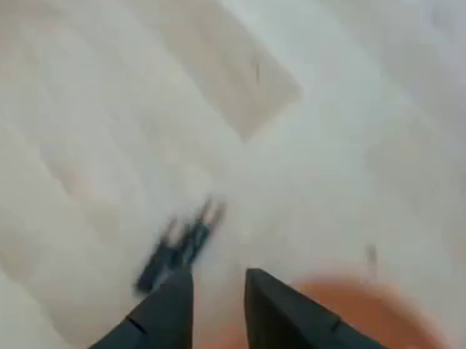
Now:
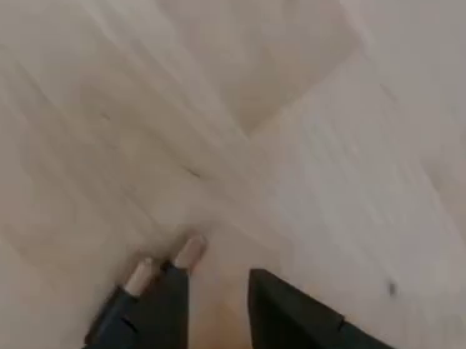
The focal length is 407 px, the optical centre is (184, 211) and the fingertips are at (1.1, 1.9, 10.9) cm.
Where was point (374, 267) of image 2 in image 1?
[353, 233]
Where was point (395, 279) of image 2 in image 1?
[374, 246]
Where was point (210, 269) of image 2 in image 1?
[227, 230]
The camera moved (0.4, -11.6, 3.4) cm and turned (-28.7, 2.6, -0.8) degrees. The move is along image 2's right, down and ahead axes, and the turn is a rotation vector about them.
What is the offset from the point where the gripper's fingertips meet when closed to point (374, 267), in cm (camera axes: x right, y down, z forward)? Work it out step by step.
Match in image 1: (353, 233)
Lens distortion: small
Without the rotation = (353, 233) rotated by (28.7, -2.6, 0.8) degrees = (349, 20)
Disparity in y = 20 − 267 = -247 px
Pixels from centre = 20 − 211 = -191 px
Depth = (focal length × move down − pixels from centre × move ahead) / disparity = (407 × (-11.6) − (-191) × 3.4) / (-247) = (-4721.2 − (-649.4)) / (-247) = -4071.8 / (-247) = 16.5 cm
Right of the camera = (x − centre x) × depth / focal length = (374 − 184) × 16.5 / 407 = 7.7 cm
Down from the camera = (y − centre y) × depth / focal length = (267 − 211) × 16.5 / 407 = 2.3 cm
Offset = (right, down, depth) − fingertips = (7.7, 2.3, 16.5) − (1.1, 1.9, 10.9) = (6.6, 0.4, 5.6) cm
Between the fingers? no
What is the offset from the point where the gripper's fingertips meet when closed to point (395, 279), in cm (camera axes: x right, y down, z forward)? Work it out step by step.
Match in image 1: (374, 246)
Lens distortion: small
Without the rotation = (374, 246) rotated by (28.7, -2.6, 0.8) degrees = (368, 36)
Disparity in y = 36 − 279 = -243 px
Pixels from centre = 36 − 211 = -175 px
Depth = (focal length × move down − pixels from centre × move ahead) / disparity = (407 × (-11.6) − (-175) × 3.4) / (-243) = (-4721.2 − (-595)) / (-243) = -4126.2 / (-243) = 17.0 cm
Right of the camera = (x − centre x) × depth / focal length = (395 − 184) × 17.0 / 407 = 8.8 cm
Down from the camera = (y − centre y) × depth / focal length = (279 − 211) × 17.0 / 407 = 2.8 cm
Offset = (right, down, depth) − fingertips = (8.8, 2.8, 17.0) − (1.1, 1.9, 10.9) = (7.7, 0.9, 6.1) cm
Between the fingers? no
